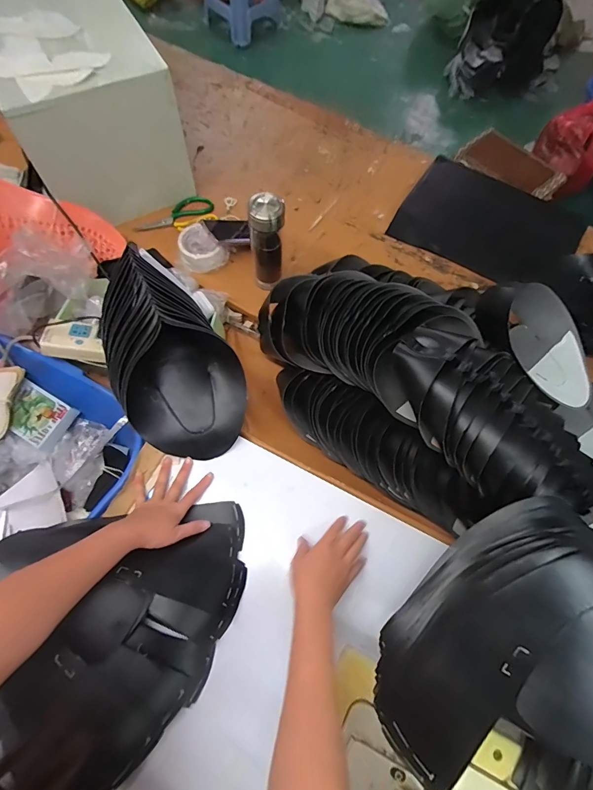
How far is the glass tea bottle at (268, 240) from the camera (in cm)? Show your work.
Edge pixels: (267, 192), (267, 289)
Actual span: about 19.9 cm
Apparent span = 289 - 192 = 97 px
Focal length: about 390 px
Distance from the camera = focal length * actual span / apparent span = 390 * 19.9 / 97 = 80.0 cm
